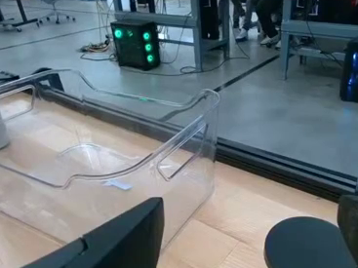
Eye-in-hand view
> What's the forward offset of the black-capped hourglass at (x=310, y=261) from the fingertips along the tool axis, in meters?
That'd be 0.03 m.
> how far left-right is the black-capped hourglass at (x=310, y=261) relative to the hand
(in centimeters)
Probably 3 cm right.
